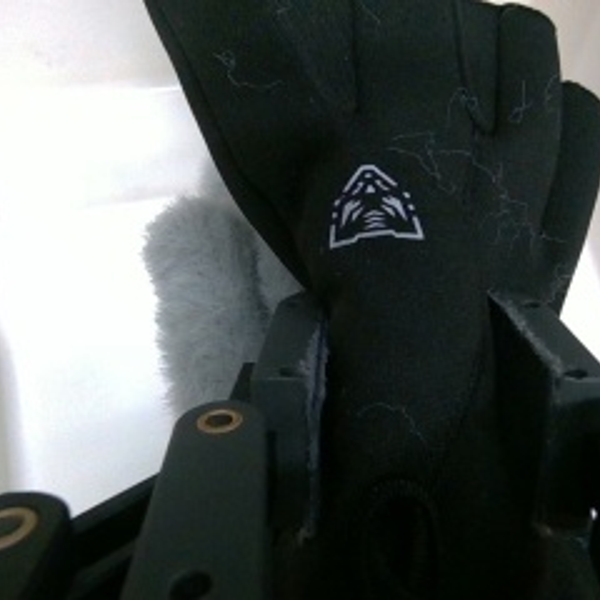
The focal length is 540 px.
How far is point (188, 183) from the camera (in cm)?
19.8
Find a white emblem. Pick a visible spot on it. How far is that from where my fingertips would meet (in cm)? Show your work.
Where the fingertips would meet: pixel (406, 336), depth ~ 11.4 cm
White emblem: pixel (376, 208), depth ~ 9.4 cm
Ahead = object depth - fingertip depth = 9.4 - 11.4 = -2.0 cm
Right of the fingertips ~ -0.7 cm
Down from the fingertips ~ -2.3 cm
Total distance = sqrt(ahead**2 + right**2 + down**2) = sqrt((-2.0)**2 + (-0.7)**2 + (-2.3)**2) = 3.1 cm
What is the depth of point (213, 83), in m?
0.10
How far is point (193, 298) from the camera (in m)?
0.19
